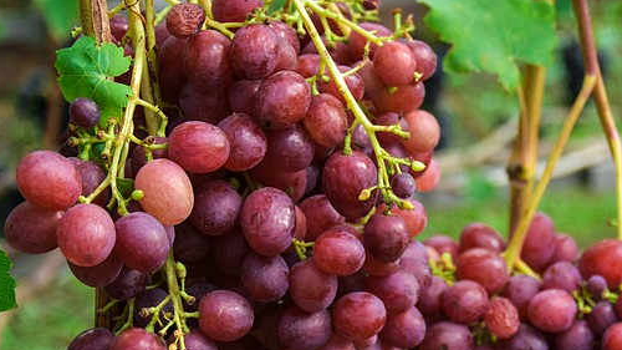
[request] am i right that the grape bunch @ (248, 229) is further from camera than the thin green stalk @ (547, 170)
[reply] no
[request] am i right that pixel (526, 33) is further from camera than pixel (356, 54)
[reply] yes
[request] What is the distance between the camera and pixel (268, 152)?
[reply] 0.660m from the camera.
